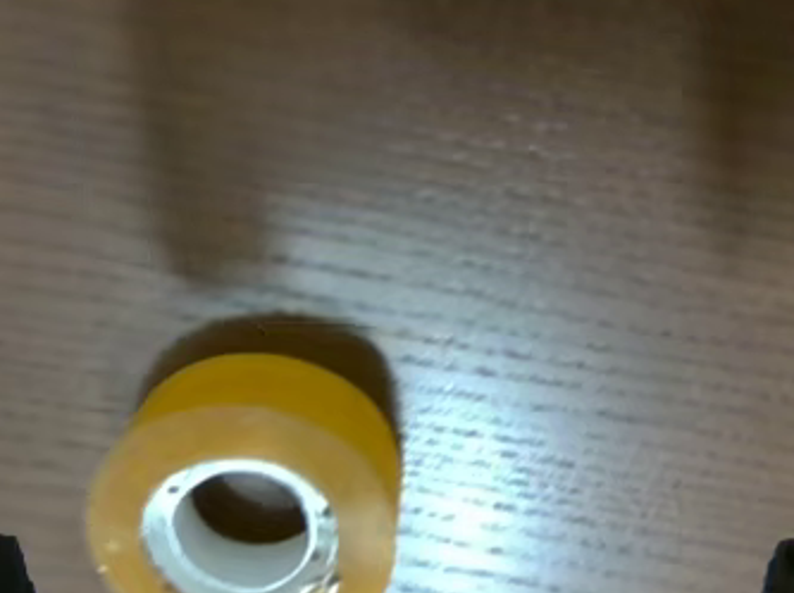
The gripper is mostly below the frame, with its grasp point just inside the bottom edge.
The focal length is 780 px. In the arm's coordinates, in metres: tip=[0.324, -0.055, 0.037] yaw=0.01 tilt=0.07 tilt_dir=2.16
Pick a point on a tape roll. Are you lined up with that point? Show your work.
Tape roll: pixel (251, 415)
Spot straight below the gripper: (386, 422)
Error right in the image ≈ -0.021 m
Error up in the image ≈ 0.004 m
Image right, in the arm's axes = (cos(yaw), sin(yaw)) = (cos(0.01), sin(0.01)) = (1.000, 0.010)
Image up, in the arm's axes = (-sin(yaw), cos(yaw)) = (-0.010, 1.000)
Move = error right * image right + error up * image up = -0.021 * (1.000, 0.010) + 0.004 * (-0.010, 1.000) = (-0.021, 0.004) m
Goal = tip + move = (0.324, -0.055) + (-0.021, 0.004) = (0.303, -0.051) m
Distance to move = sqrt((-0.021)^2 + 0.004^2) = 0.021 m
Lined up (within 0.02 m)? 0.021 >= 0.02, so no
